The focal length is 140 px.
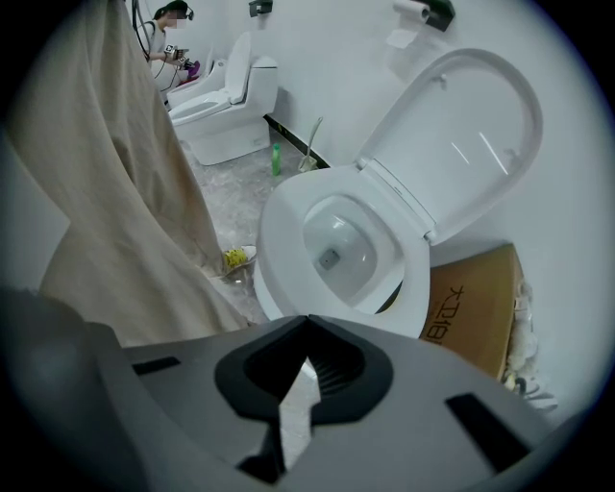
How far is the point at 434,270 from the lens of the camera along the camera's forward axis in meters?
0.632

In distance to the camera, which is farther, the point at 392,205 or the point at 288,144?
the point at 288,144

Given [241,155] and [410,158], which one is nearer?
[410,158]

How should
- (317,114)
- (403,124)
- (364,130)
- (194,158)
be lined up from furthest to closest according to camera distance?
(194,158) → (317,114) → (364,130) → (403,124)

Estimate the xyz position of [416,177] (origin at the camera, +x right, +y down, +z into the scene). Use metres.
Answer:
(0.327, -0.198, 0.352)

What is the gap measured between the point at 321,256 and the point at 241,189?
66.6 cm

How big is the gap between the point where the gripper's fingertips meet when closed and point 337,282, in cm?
49.4

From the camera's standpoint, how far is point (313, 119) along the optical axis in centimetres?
77.0

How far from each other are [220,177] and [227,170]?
73 millimetres

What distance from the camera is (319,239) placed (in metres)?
0.572

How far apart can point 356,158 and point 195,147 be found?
1018 mm

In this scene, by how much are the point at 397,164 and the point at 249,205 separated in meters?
0.775

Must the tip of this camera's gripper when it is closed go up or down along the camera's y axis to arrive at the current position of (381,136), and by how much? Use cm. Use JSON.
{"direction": "up", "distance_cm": 36.7}

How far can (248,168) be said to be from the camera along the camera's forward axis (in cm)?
92.3

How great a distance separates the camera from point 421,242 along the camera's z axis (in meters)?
0.374

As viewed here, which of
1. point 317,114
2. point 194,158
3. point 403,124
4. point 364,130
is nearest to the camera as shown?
point 403,124

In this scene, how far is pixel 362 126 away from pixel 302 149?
57.8 cm

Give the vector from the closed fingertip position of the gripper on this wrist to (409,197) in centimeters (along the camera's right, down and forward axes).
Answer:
(32.6, -19.6, 27.9)

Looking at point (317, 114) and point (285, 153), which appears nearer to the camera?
point (317, 114)

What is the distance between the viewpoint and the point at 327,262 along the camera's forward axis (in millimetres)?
631

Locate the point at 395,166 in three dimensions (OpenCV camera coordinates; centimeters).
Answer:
(27.5, -23.9, 38.0)

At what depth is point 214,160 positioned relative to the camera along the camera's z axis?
0.865 meters

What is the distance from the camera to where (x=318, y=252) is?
608mm

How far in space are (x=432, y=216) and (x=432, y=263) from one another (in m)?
0.475

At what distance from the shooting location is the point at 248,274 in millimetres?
695

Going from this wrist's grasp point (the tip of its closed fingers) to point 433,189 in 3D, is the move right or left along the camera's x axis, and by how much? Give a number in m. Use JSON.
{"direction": "right", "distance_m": 0.380}

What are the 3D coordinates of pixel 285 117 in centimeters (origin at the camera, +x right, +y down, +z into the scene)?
(-16.9, -100.2, 93.6)
